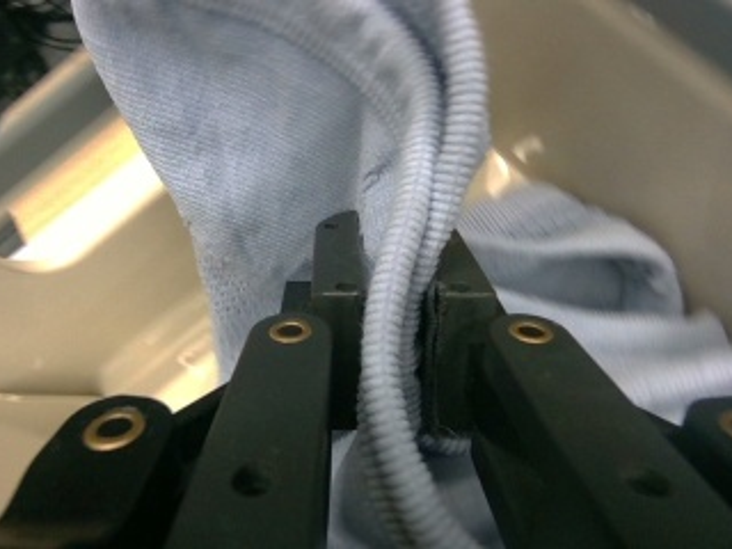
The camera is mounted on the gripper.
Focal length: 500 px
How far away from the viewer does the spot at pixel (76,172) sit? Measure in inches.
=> 5
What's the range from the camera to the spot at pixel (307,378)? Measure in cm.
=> 7
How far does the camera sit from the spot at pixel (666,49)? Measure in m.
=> 0.08
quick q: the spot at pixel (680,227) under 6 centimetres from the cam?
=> No.
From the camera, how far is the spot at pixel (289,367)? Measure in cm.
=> 7
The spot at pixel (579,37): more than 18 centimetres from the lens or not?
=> No.
